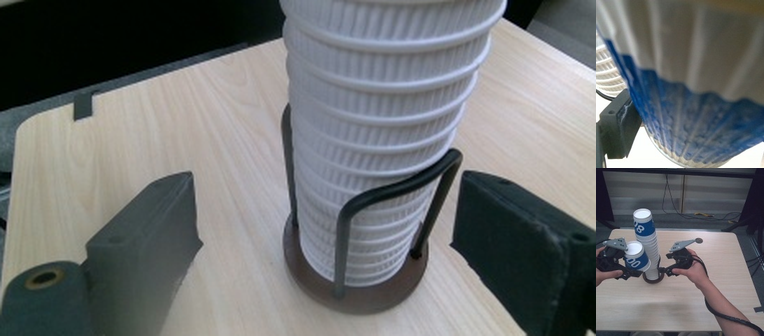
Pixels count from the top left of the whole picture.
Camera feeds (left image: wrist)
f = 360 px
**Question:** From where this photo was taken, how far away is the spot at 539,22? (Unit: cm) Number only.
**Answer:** 158.6

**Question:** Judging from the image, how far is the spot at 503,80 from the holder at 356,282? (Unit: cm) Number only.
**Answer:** 29.1

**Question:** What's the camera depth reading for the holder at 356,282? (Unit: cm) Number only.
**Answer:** 23.7

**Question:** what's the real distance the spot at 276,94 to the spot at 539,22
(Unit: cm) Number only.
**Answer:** 171.1

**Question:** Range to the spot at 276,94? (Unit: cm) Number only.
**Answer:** 39.8

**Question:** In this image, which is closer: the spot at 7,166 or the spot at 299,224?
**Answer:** spot at 299,224

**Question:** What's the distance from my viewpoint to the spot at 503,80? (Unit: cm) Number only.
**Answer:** 38.7

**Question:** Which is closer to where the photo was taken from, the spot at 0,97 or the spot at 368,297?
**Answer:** spot at 368,297

